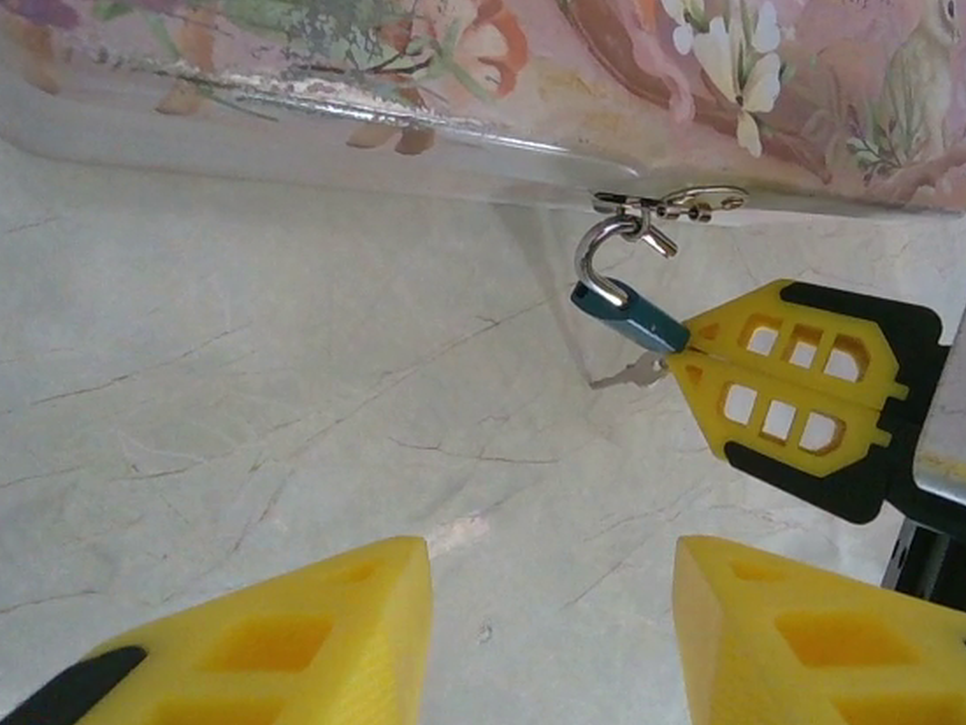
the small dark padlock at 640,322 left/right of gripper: right
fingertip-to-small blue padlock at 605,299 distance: 3.6 inches
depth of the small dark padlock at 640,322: 7.0 inches
